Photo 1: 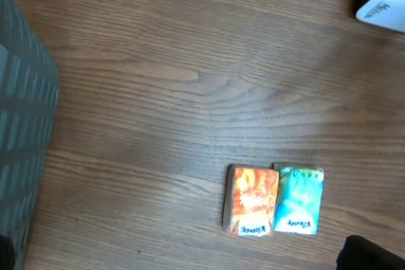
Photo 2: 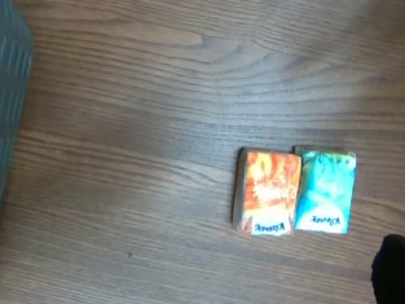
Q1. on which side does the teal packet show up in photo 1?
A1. Right.

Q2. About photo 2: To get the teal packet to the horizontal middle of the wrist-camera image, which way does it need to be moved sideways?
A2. Left.

